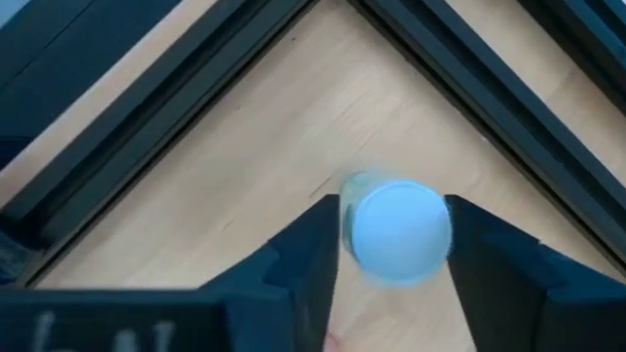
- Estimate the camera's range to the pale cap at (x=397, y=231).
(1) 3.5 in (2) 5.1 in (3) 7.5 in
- 1
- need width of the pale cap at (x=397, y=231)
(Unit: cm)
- 2.4 cm
